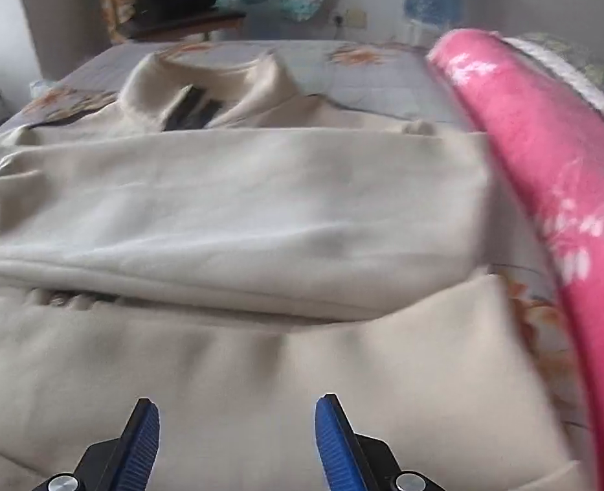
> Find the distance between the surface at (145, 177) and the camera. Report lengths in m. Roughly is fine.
Roughly 0.28 metres.
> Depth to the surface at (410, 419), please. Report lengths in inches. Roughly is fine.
The depth is 6 inches.
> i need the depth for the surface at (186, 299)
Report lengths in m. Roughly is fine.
Looks like 0.19 metres.
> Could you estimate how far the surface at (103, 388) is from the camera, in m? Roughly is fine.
Around 0.16 metres.
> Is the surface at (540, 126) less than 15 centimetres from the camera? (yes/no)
no
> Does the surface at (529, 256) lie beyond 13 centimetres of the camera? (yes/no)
yes
